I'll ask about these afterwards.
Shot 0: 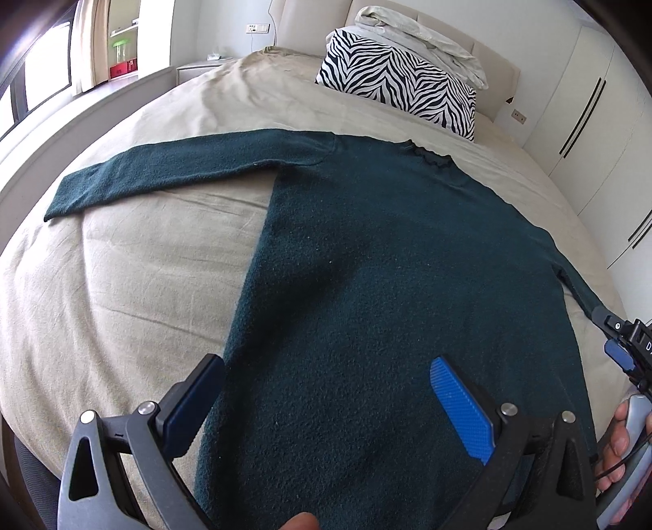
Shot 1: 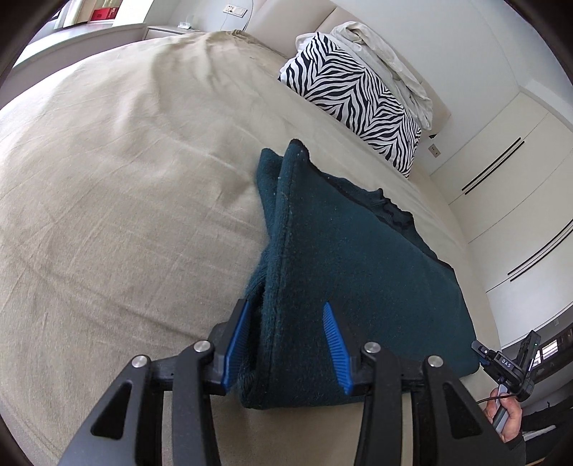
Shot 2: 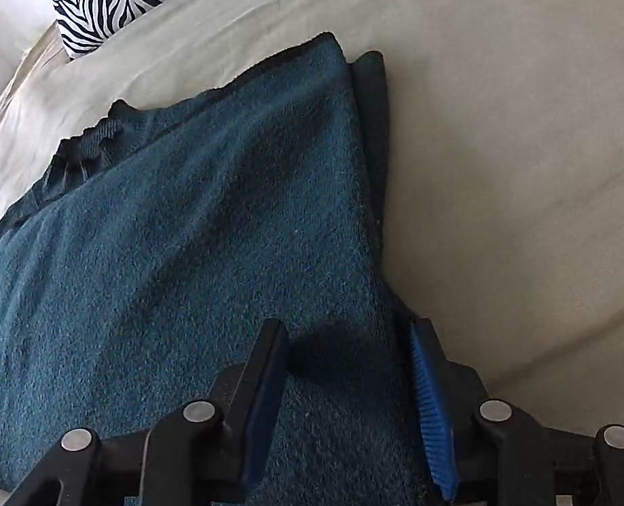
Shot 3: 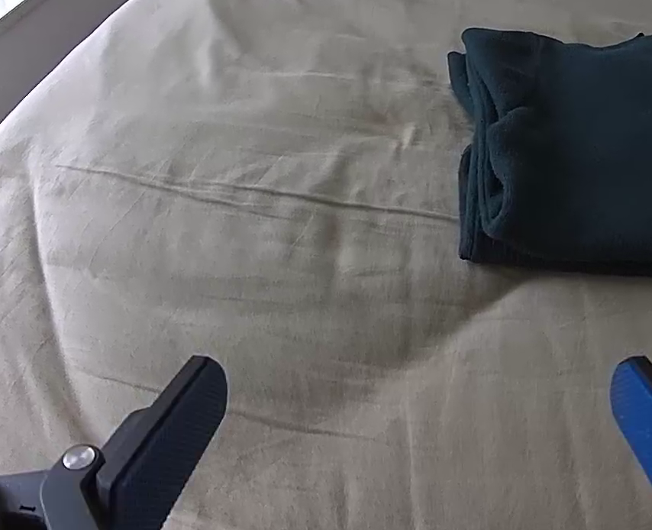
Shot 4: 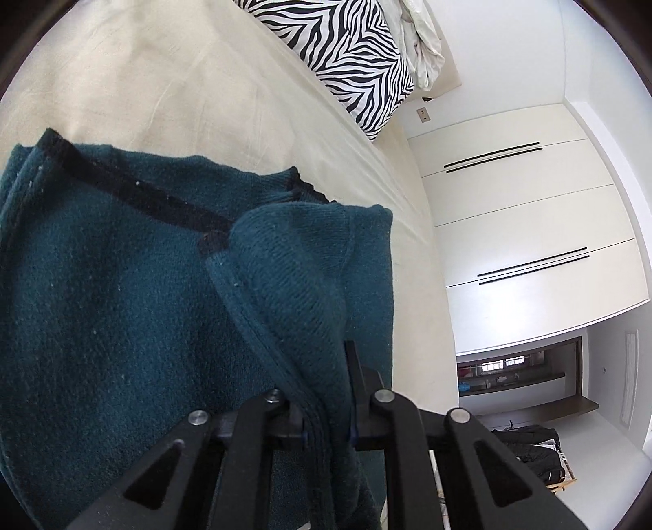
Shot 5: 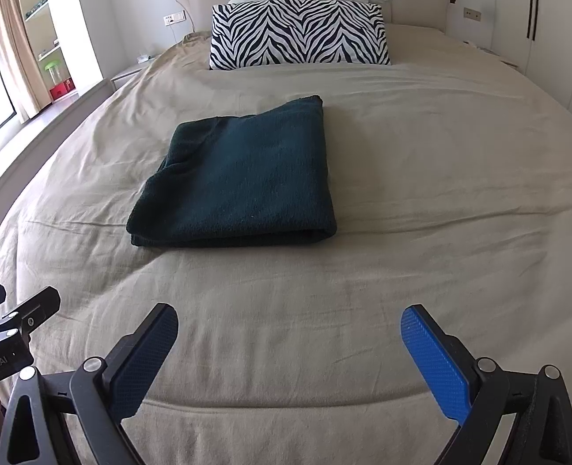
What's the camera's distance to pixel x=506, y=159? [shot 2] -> roughly 16.4 centimetres
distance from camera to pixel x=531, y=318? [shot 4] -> roughly 130.7 centimetres
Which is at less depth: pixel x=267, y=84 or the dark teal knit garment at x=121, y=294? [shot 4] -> the dark teal knit garment at x=121, y=294
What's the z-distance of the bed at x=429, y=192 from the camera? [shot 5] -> roughly 35.0 centimetres
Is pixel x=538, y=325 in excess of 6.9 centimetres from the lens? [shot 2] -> yep
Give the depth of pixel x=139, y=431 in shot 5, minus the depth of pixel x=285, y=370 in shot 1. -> 8.3 centimetres
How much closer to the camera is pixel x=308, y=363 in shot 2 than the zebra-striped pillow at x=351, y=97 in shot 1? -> 43.2 centimetres
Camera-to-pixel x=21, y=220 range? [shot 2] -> roughly 32.5 centimetres
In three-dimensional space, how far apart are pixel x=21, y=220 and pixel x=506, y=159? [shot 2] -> roughly 39.1 centimetres
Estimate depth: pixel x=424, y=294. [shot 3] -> roughly 25.0 centimetres
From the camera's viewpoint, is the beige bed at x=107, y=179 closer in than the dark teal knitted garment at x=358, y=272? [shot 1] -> yep
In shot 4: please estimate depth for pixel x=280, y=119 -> roughly 24.2 centimetres
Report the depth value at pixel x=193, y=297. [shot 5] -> roughly 28.4 centimetres
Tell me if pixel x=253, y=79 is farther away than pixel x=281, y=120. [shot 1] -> yep
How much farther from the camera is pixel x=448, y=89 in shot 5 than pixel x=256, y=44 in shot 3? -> 12.1 centimetres
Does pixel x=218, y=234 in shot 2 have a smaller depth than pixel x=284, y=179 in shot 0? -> yep
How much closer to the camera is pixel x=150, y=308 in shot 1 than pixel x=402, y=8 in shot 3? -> 37.4 centimetres
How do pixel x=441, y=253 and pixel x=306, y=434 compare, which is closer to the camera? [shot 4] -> pixel x=306, y=434
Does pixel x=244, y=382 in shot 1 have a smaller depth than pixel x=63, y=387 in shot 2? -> yep
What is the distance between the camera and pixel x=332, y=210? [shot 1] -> roughly 20.7 centimetres
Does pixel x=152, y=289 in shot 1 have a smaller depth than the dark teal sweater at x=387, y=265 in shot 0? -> yep
